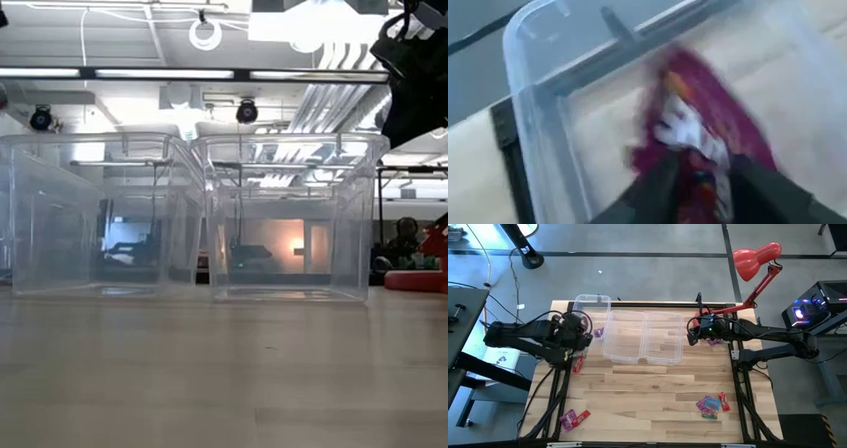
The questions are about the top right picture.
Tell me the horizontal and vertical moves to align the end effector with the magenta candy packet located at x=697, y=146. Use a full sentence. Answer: Centering the claw on the magenta candy packet located at x=697, y=146 means moving it 0.4 centimeters left and 1.0 centimeters up.
